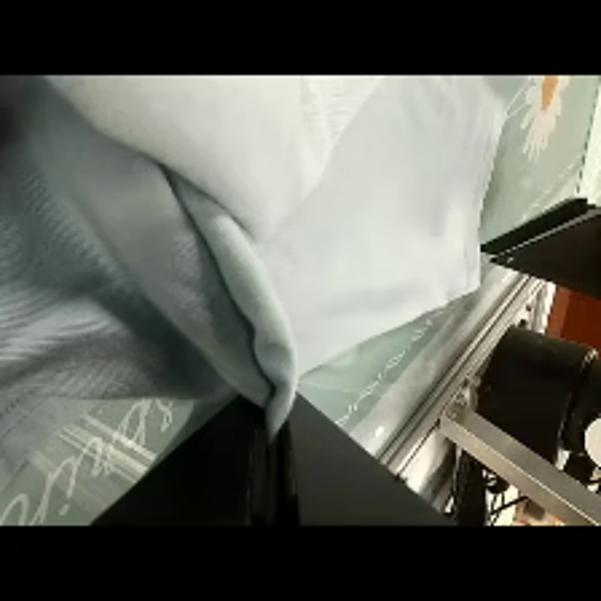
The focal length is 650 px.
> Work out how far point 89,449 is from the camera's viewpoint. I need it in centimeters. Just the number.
22.0
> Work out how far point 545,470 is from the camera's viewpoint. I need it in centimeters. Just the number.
46.5
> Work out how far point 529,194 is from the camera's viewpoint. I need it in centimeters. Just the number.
55.9
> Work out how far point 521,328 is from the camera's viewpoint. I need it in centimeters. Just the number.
61.1
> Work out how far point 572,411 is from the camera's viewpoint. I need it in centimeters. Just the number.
54.5
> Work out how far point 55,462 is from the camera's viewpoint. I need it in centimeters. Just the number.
20.9
